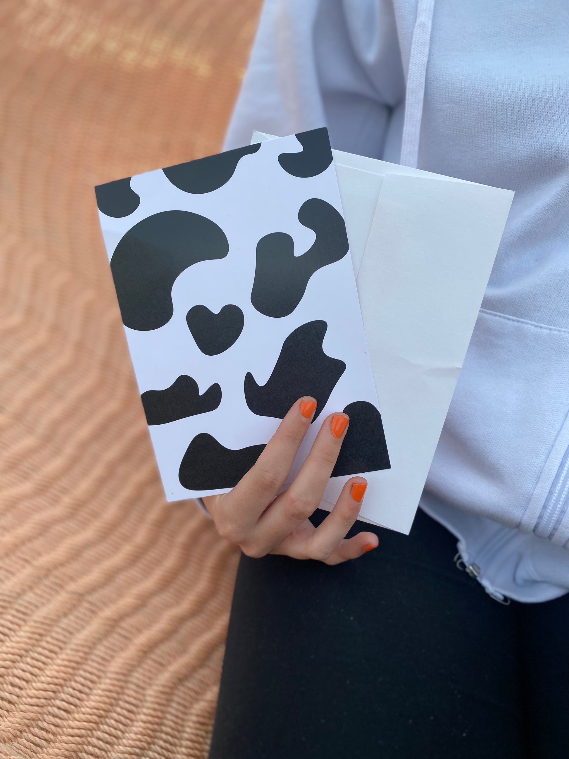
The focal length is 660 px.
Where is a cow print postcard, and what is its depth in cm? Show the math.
Location: (241, 308)
Endpoints: (220, 153), (290, 478)
Size in the image = sqrt((290 - 220)^2 + (478 - 153)^2) = 332 px
Physical size: about 14.9 cm
Depth = focal length * physical size / size in the image = 660 * 14.9 / 332 = 29.6 cm
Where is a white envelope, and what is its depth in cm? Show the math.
Location: (415, 305)
Endpoints: (403, 530), (421, 171)
Size in the image = sqrt((421 - 403)^2 + (530 - 171)^2) = 359 px
Physical size: about 15.8 cm
Depth = focal length * physical size / size in the image = 660 * 15.8 / 359 = 29.0 cm
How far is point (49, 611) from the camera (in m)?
0.321
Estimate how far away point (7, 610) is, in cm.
31.0
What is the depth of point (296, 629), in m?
0.335
